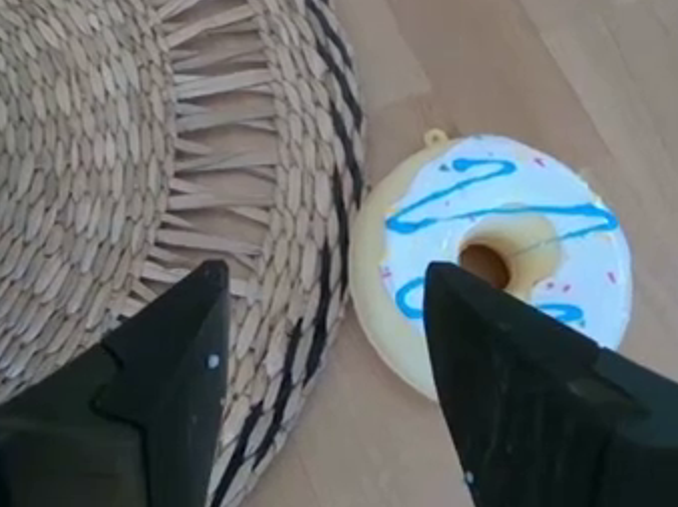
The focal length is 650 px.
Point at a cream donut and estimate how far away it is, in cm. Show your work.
Position in the image: (482, 199)
Endpoints: (354, 287), (615, 214)
Span in pixels = √((615 - 354)² + (287 - 214)²) = 271 px
True span ≈ 8.0 cm
Distance = focal length × true span / span in pixels = 650 × 8.0 / 271 = 19.2 cm
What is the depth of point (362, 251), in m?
0.194
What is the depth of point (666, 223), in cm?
22.2
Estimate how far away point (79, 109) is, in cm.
23.1
